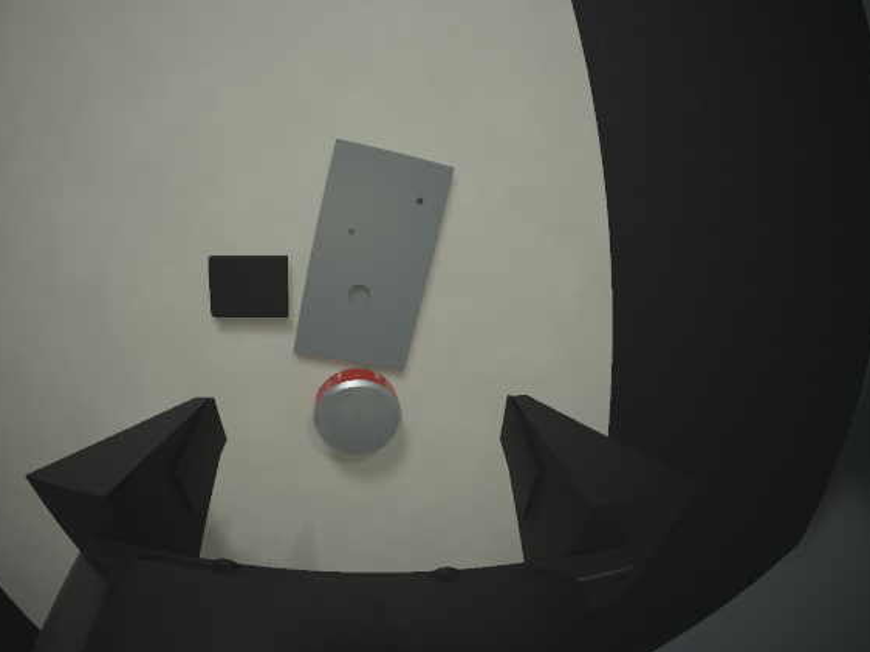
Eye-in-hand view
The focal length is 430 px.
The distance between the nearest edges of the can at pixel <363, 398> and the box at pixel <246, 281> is 2.9in.
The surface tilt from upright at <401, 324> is 90 degrees.
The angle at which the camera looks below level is 67 degrees.
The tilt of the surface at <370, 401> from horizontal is 0 degrees.
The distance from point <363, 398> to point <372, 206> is 6.9in.
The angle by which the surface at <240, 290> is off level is 0 degrees.
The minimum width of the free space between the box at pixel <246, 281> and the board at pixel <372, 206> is 0.4in.
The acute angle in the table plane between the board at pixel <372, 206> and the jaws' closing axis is 76 degrees.
